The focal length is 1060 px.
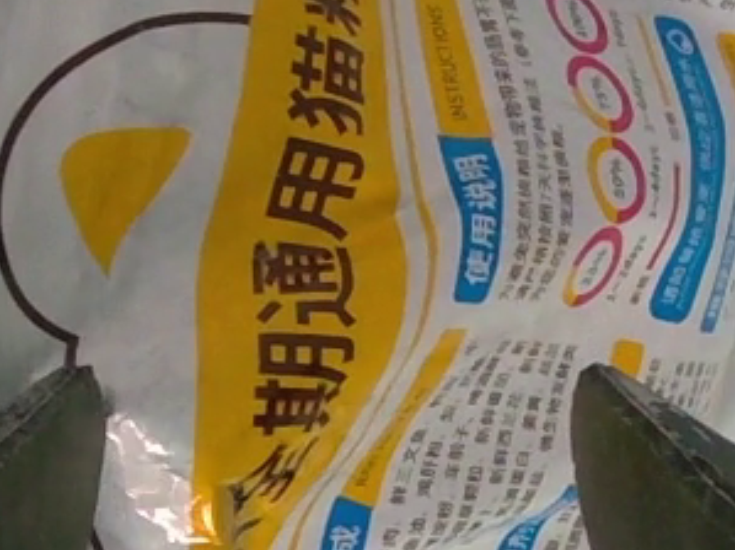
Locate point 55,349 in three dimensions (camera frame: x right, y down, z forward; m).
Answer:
(-0.043, 0.010, 0.146)

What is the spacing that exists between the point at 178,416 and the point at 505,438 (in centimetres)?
8.0

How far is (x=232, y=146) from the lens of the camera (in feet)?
0.521

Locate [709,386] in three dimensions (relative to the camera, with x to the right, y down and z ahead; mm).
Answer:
(82, 27, 256)

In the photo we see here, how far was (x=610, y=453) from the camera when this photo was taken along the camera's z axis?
127 millimetres

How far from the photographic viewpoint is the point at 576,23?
0.220 m

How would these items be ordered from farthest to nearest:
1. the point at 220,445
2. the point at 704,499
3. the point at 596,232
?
the point at 596,232 > the point at 220,445 > the point at 704,499

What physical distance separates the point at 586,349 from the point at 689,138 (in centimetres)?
5.4

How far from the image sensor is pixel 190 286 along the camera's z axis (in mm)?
155

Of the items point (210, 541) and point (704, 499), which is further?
point (210, 541)

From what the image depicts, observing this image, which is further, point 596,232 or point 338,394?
point 596,232

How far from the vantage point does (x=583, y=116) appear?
0.687 feet

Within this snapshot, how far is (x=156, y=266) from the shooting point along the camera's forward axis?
0.500 feet

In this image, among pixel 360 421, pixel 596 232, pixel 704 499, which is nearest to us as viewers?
pixel 704 499

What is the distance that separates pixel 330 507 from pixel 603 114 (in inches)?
3.72

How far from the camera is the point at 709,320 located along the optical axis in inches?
9.63

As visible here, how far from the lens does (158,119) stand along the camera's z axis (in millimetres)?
152

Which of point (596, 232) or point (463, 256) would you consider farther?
point (596, 232)

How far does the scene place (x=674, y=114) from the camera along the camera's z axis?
0.752 ft

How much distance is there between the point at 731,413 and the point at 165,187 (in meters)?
0.266

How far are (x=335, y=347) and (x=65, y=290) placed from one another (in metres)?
0.042

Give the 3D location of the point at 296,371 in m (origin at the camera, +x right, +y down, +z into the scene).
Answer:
(-0.011, 0.015, 0.160)

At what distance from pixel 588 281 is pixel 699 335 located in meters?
0.047
